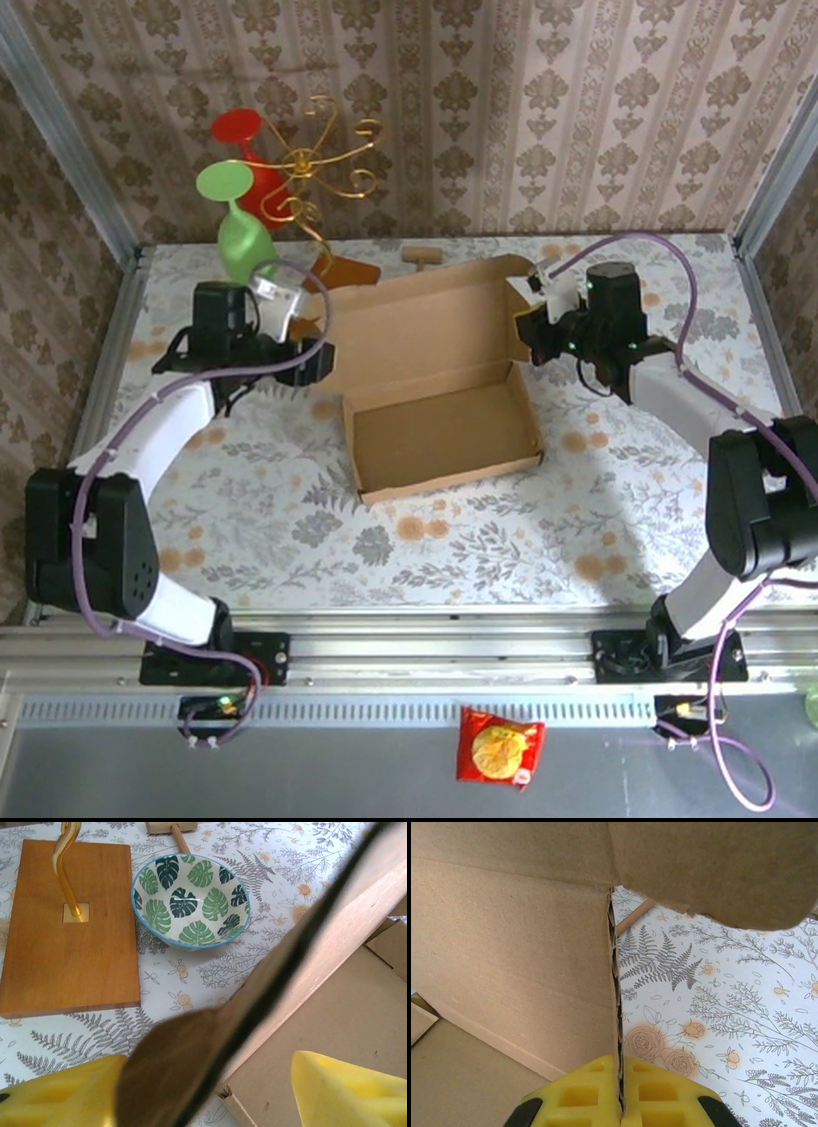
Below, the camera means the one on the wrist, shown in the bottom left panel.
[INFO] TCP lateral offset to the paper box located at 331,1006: 15 cm to the right
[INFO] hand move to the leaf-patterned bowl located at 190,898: 2 cm to the left, 2 cm up, 25 cm forward
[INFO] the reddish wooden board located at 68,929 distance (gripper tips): 23 cm
